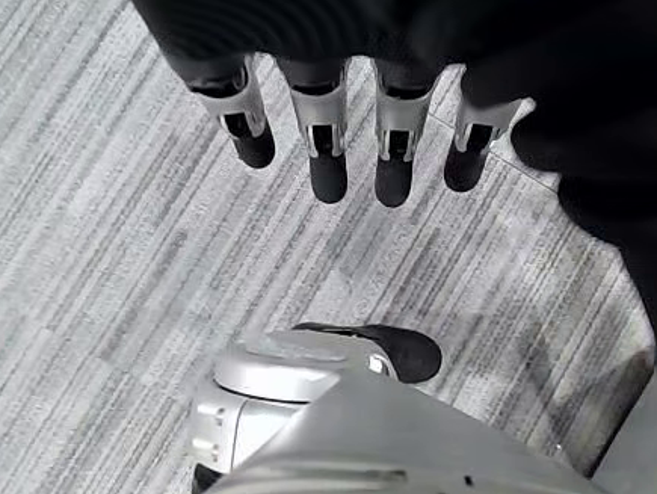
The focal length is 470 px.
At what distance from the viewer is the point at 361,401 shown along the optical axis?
186mm

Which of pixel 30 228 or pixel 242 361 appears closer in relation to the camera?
pixel 242 361

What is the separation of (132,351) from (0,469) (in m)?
0.195

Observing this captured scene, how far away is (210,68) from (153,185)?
49.0 centimetres

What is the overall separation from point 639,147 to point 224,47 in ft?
0.237

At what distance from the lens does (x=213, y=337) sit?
1.807ft

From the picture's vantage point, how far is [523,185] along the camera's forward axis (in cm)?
56.1

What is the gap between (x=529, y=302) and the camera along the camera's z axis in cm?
55.2

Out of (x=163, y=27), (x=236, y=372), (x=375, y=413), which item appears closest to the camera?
(x=163, y=27)

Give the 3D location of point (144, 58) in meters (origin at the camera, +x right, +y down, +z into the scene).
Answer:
(-0.206, -0.213, 0.577)

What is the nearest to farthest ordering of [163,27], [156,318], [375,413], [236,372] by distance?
[163,27] < [375,413] < [236,372] < [156,318]

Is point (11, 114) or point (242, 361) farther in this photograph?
point (11, 114)

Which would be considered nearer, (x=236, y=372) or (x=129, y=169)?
(x=236, y=372)

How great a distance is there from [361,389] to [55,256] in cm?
49.2

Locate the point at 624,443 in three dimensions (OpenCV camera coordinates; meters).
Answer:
(0.323, 0.214, 0.477)

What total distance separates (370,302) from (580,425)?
0.955ft

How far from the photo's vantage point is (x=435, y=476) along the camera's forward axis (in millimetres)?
113

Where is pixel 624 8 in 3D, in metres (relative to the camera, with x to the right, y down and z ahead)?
(0.033, -0.027, 0.051)

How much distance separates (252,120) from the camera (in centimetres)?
15.1

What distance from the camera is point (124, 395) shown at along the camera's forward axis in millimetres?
554

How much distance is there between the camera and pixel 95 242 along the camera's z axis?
56.5 cm

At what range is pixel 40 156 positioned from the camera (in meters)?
0.584

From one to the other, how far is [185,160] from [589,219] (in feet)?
1.763
